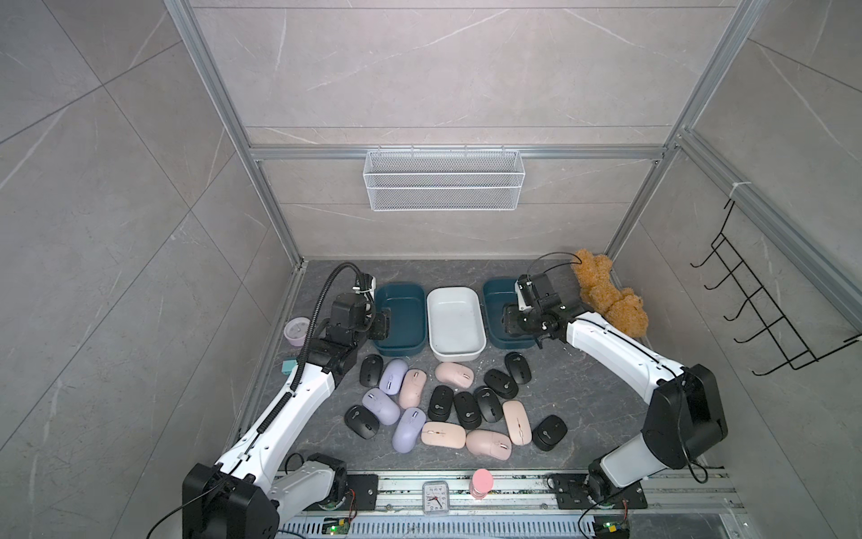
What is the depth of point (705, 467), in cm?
83.4
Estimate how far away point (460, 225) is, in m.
1.171
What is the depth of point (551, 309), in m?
0.630
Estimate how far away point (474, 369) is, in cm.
94.2
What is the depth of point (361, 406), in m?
0.863
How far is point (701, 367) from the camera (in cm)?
46.4
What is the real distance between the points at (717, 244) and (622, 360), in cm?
53.0
